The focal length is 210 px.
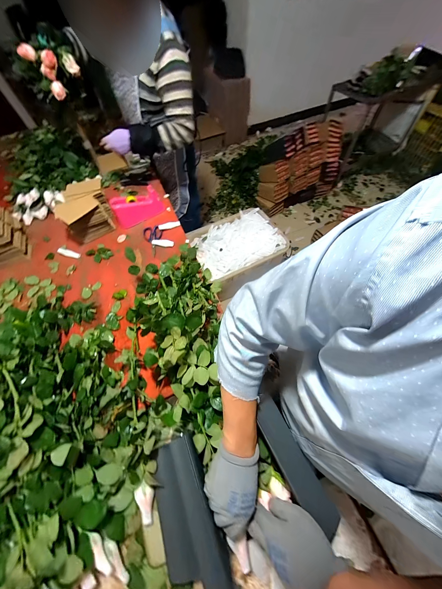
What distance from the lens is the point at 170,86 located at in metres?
0.840

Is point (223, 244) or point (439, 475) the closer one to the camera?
point (439, 475)

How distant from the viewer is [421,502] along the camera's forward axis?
18.3 cm

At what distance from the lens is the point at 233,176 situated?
2.224 metres

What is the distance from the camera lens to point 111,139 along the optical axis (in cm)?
88.1

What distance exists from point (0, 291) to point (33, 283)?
10.6 cm

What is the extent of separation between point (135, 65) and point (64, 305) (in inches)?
37.23

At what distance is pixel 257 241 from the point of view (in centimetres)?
145.4

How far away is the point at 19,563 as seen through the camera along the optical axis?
35.9 cm

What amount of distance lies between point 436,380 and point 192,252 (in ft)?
2.384

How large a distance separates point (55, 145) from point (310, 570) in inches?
66.79

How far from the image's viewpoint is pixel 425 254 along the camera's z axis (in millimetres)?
146

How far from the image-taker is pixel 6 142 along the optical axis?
1.355 meters

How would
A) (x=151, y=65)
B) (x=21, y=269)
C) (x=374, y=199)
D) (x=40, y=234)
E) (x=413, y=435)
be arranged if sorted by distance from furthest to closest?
(x=374, y=199), (x=40, y=234), (x=21, y=269), (x=151, y=65), (x=413, y=435)

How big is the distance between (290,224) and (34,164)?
185.0 cm

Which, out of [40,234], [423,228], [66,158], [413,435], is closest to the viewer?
[423,228]

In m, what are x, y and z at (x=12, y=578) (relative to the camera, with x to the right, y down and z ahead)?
(-0.340, 0.463, 0.345)

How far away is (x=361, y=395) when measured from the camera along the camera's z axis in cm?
20.1

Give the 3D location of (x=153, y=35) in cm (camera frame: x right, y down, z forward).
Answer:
(-22.2, -85.6, 69.8)

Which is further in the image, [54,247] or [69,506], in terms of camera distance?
[54,247]

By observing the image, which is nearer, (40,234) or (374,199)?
(40,234)

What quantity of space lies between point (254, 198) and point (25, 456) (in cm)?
225.2

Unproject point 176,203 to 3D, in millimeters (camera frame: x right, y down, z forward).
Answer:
(-285, -582, 1357)
